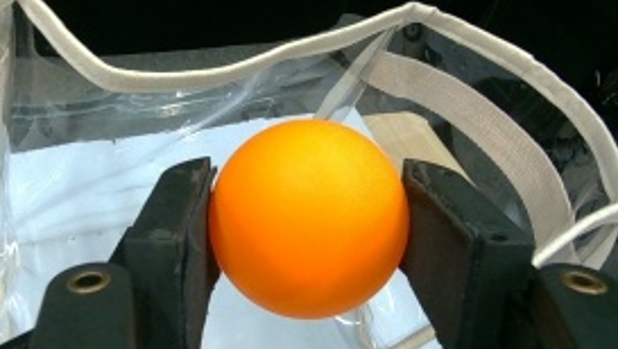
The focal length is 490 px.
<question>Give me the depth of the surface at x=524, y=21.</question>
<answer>133.5 centimetres.</answer>
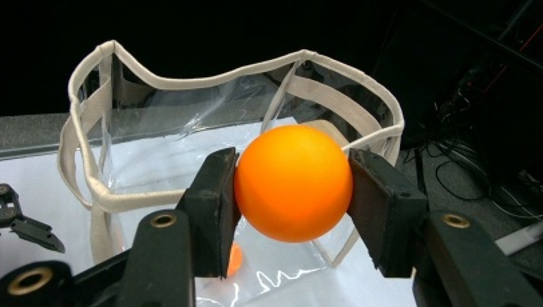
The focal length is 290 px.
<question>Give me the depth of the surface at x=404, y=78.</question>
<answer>138.8 centimetres.</answer>
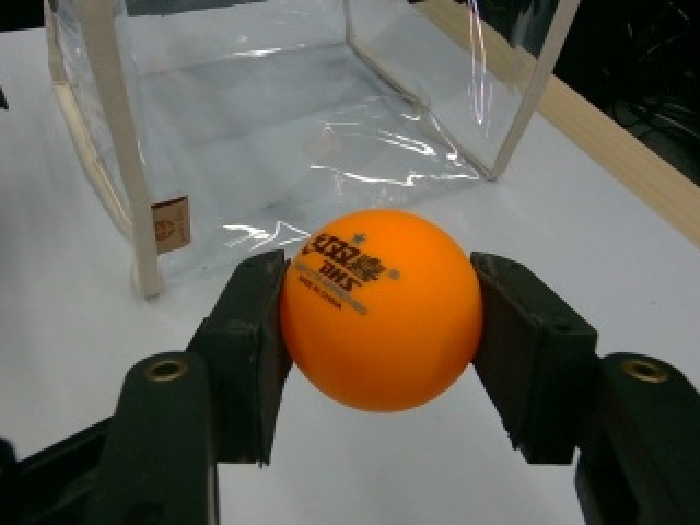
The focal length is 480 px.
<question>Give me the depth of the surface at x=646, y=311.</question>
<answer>28.8 centimetres.</answer>
